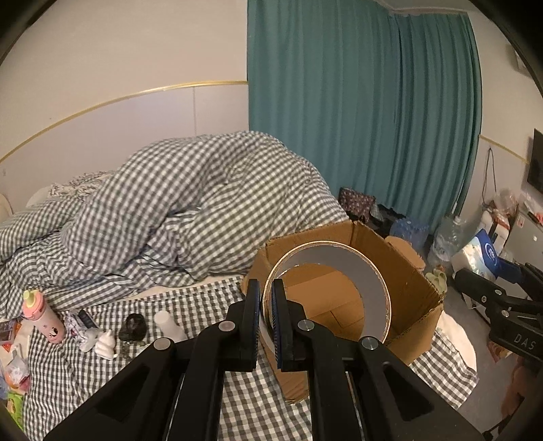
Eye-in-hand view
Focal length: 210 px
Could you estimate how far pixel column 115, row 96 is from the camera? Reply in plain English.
About 2.6 feet.
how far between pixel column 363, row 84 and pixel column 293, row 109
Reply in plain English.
That's roughly 2.6 feet.
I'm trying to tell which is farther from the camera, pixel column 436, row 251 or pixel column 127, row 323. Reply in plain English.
The more distant is pixel column 436, row 251.
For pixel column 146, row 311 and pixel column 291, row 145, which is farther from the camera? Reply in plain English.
Pixel column 291, row 145 is the more distant one.
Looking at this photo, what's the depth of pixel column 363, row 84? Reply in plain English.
Depth: 4.3 feet.
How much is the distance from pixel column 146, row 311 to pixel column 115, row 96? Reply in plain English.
3.9 feet
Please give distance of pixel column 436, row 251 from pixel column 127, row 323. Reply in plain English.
~6.3 feet
